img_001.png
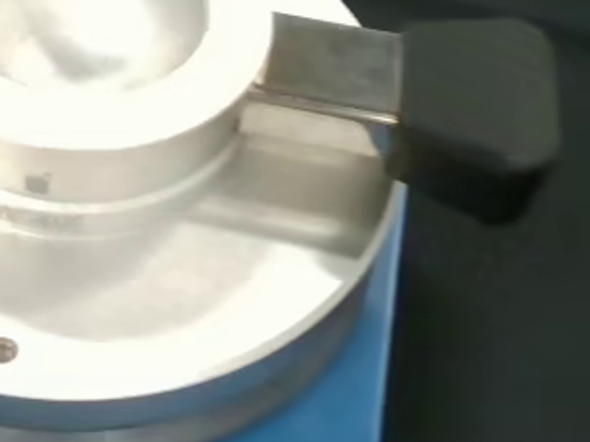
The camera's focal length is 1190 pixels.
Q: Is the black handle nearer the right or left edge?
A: right
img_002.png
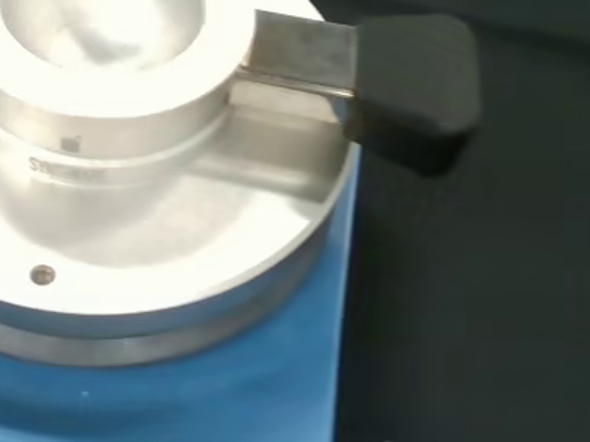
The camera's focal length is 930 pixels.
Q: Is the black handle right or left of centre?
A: right
